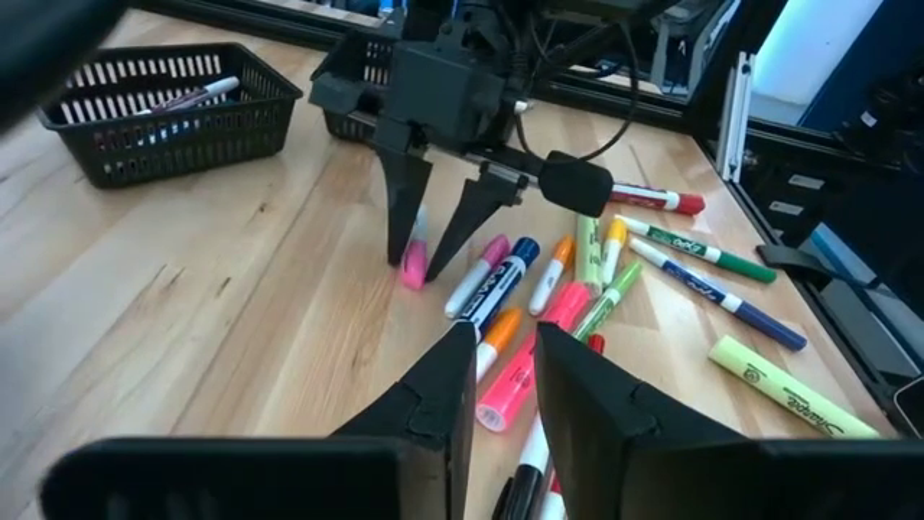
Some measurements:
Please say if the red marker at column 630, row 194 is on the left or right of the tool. right
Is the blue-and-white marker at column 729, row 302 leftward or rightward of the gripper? right
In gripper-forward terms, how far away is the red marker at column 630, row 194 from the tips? 31.8 centimetres
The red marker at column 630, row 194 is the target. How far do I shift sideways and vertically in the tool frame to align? right: 13.6 centimetres, down: 2.8 centimetres
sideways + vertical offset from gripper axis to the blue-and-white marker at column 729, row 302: right: 17.9 centimetres, down: 8.4 centimetres
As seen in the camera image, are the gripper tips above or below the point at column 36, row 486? above
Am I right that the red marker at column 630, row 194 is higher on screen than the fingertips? yes
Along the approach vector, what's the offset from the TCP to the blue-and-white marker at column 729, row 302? 20.8 centimetres
